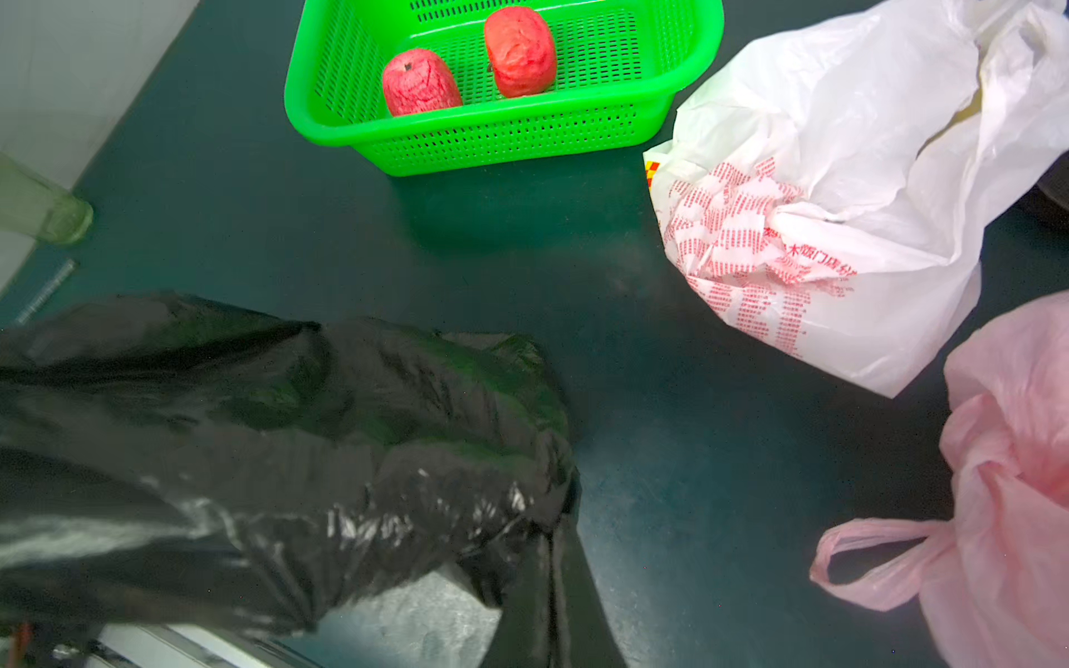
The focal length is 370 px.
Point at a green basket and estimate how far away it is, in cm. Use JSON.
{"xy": [636, 49], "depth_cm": 42.2}
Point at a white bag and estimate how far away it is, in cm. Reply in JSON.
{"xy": [825, 214], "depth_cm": 25.3}
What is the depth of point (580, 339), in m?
0.336
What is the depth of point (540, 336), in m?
0.342
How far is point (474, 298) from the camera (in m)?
0.364
